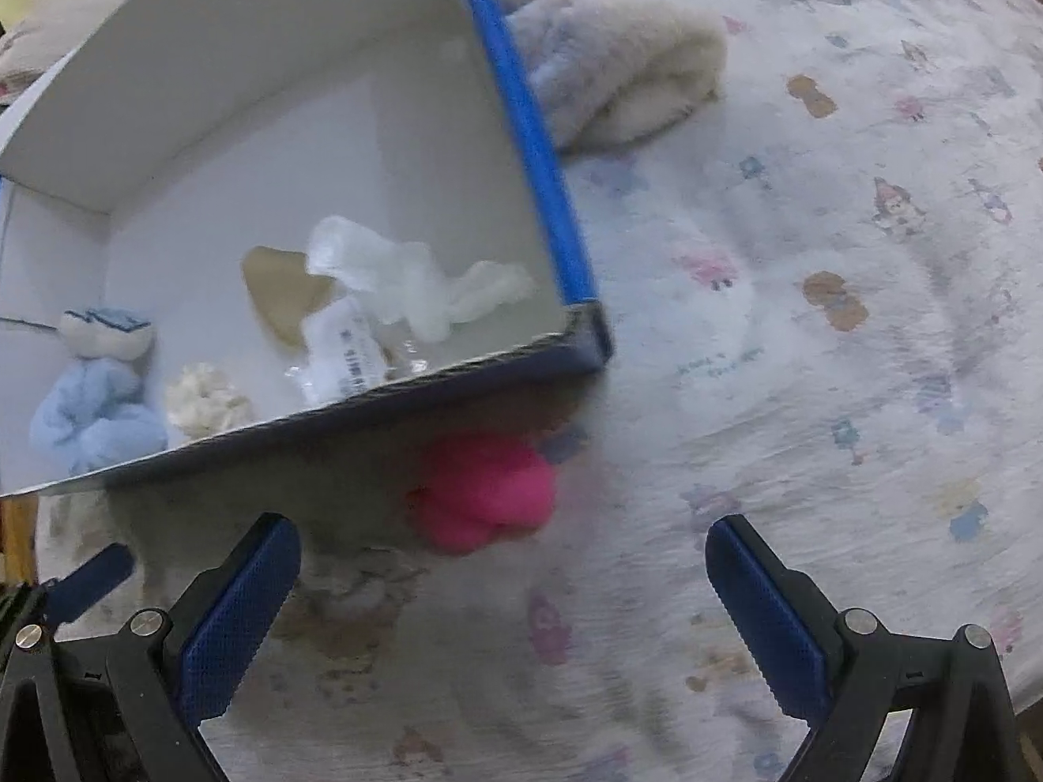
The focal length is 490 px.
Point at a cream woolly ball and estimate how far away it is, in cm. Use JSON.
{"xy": [205, 398], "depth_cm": 19.3}
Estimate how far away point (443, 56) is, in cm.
20.8
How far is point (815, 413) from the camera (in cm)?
15.0
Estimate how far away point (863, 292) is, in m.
0.153
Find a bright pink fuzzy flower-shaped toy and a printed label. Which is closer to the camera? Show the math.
Bright pink fuzzy flower-shaped toy: at (486, 488), depth ~ 15.5 cm
Printed label: at (344, 363), depth ~ 19.4 cm
Compare the depths: 15.5 < 19.4
Closer: bright pink fuzzy flower-shaped toy
